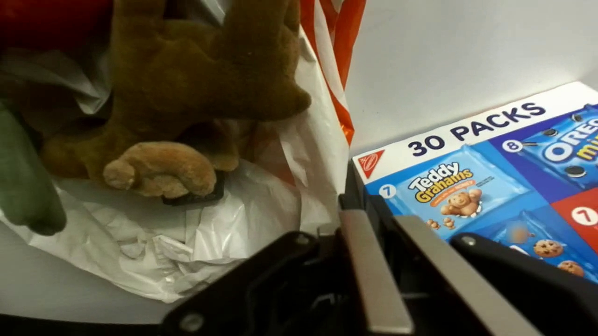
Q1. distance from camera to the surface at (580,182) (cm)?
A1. 26.5

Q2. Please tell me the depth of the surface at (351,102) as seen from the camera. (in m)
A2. 0.306

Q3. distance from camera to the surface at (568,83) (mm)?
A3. 337

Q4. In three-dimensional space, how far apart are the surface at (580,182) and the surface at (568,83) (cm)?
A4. 12.7

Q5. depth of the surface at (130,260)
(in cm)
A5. 23.5

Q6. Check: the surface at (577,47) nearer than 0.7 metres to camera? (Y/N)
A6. Y

